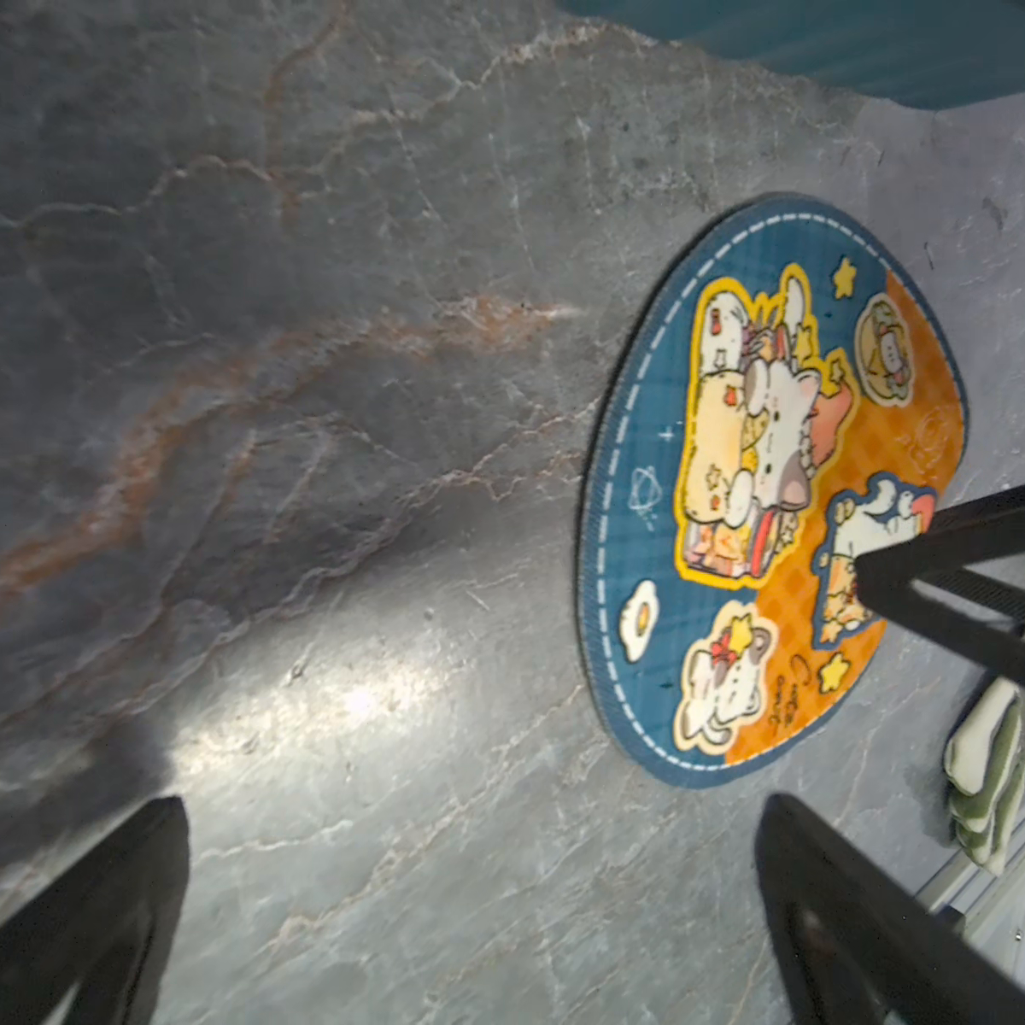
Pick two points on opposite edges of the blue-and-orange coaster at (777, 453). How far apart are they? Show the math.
Actual span ~ 17.6 cm
Edge pixels: (635, 759), (870, 234)
Span in the image = sqrt((870 - 635)**2 + (759 - 234)**2) = 575 px
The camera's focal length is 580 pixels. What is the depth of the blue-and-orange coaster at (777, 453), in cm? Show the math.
Distance = focal length * actual span / span in the image = 580 * 17.6 / 575 = 17.8 cm
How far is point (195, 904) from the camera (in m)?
0.112
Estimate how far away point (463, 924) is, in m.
0.151
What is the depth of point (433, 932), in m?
0.146
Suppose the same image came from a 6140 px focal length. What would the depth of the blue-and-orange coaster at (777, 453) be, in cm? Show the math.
Distance = focal length * actual span / span in the image = 6140 * 17.6 / 575 = 187.9 cm
